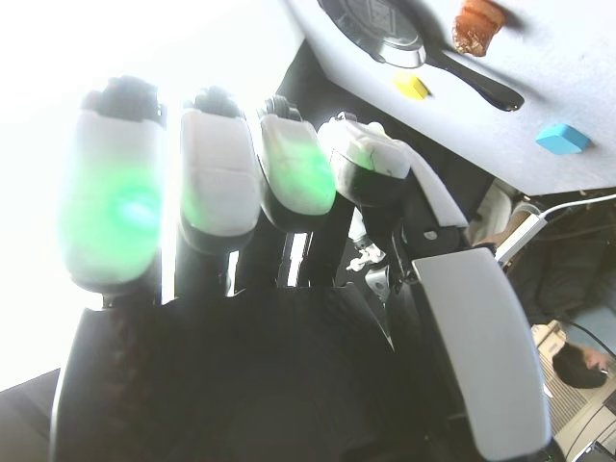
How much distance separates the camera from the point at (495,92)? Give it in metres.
It's roughly 0.348 m from the lens.
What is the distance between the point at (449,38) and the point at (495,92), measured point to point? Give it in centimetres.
The distance is about 8.2 cm.
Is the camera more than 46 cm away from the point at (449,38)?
no
